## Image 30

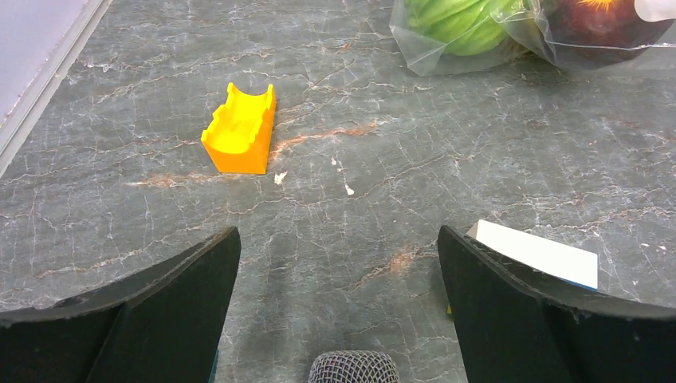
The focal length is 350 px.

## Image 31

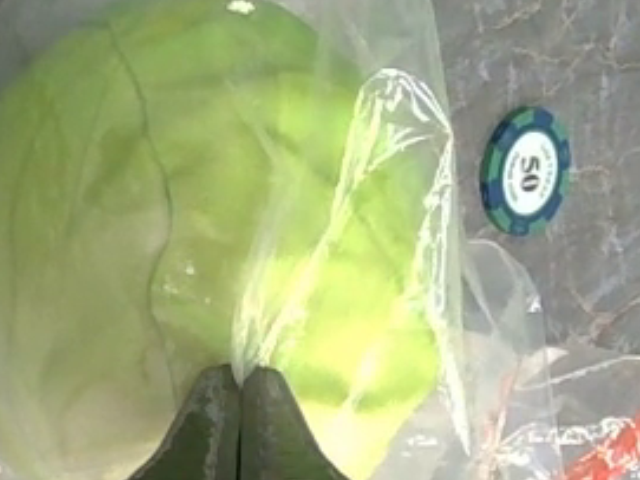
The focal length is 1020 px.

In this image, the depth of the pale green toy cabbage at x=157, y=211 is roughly 0.149 metres.
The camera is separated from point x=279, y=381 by 0.138 metres.
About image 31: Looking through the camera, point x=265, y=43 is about 0.165 metres away.
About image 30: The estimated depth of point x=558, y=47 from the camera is 0.219 metres.
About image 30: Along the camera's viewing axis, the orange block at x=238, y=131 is 0.220 metres out.
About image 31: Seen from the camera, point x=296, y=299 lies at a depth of 0.150 metres.
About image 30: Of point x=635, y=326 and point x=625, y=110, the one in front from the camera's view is point x=635, y=326.
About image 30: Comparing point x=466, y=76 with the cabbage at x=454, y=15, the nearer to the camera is the cabbage at x=454, y=15.
